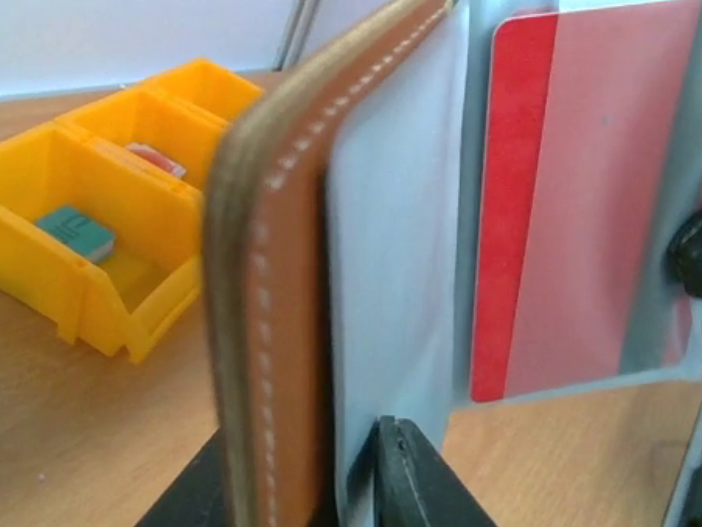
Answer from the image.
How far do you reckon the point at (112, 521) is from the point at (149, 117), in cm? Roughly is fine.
37 centimetres
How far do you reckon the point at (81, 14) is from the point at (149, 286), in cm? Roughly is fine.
35 centimetres
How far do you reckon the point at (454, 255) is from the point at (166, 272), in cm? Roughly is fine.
42 centimetres
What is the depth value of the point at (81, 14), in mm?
635 millimetres
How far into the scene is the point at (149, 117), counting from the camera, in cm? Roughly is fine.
57 centimetres
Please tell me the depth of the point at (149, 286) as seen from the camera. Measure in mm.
484 millimetres
